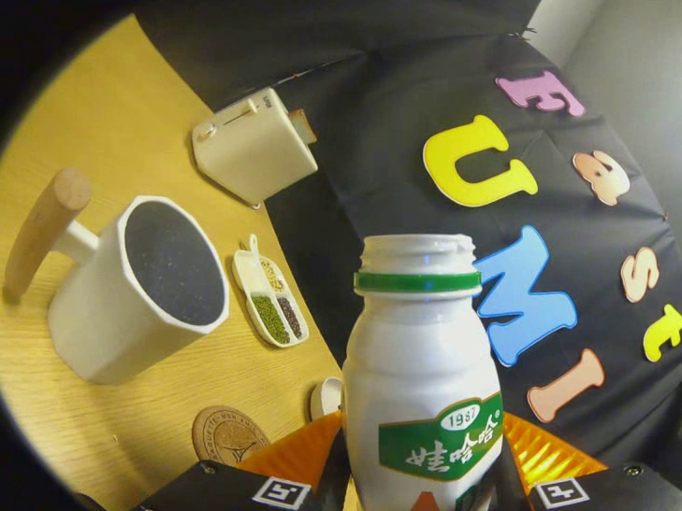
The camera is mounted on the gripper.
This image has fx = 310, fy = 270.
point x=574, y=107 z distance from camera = 86.5 cm
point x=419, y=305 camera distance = 8.3 cm
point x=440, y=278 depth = 8.1 cm
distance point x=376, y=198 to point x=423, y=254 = 85.8 cm
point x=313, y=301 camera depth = 86.8 cm
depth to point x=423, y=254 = 8.5 cm
